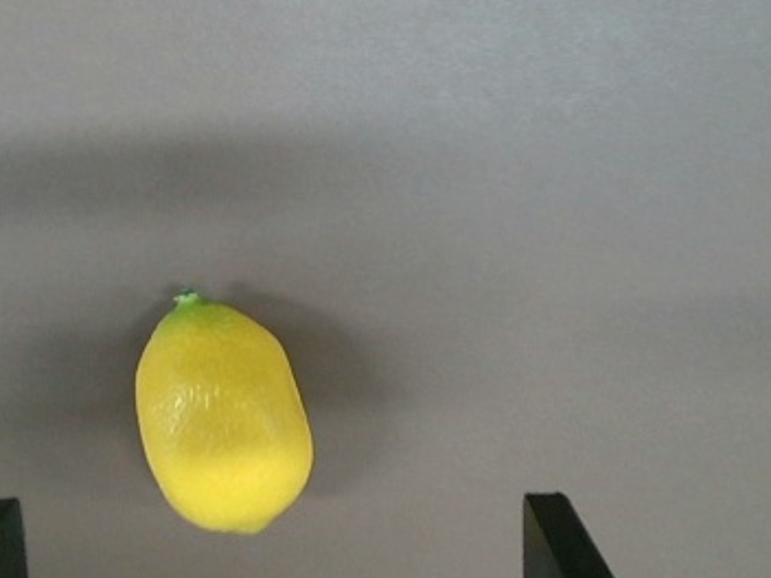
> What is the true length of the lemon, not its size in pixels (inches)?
4 in
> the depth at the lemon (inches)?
12 in
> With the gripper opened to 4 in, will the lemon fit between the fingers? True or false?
true
